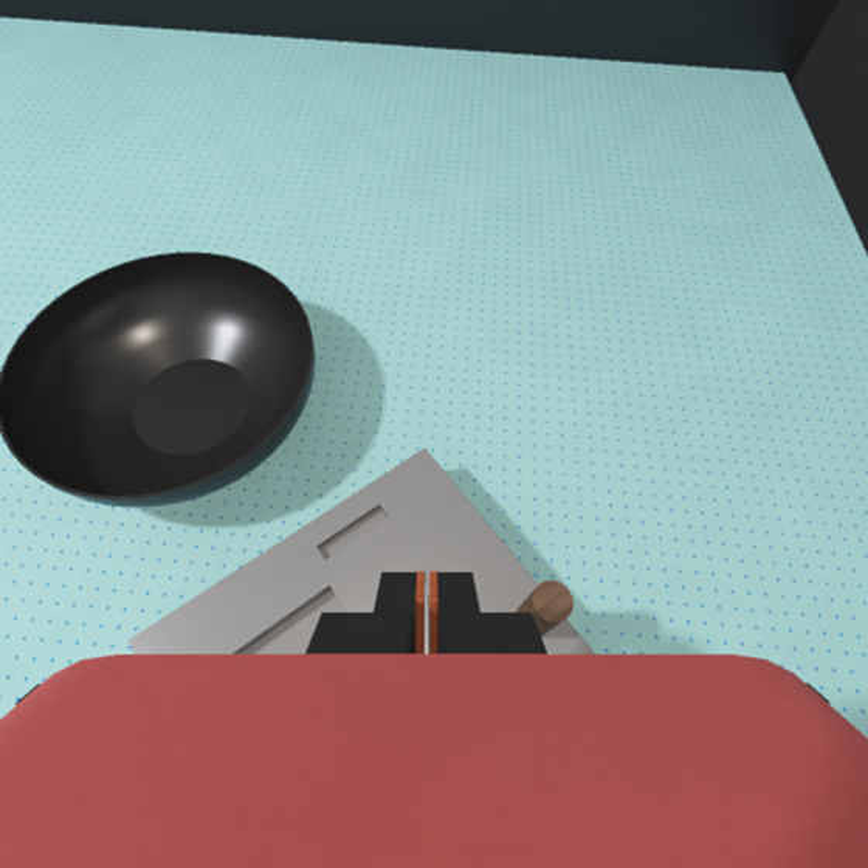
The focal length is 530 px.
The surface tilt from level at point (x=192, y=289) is 53°.
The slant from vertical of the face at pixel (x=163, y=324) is 60°.
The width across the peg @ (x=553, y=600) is 1.5 centimeters.
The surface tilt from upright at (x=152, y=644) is 90°.
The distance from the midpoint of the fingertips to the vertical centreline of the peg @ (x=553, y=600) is 4.9 centimeters.
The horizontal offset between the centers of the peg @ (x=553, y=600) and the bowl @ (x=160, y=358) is 22.4 centimeters.
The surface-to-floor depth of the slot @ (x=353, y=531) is 0.5 centimeters.
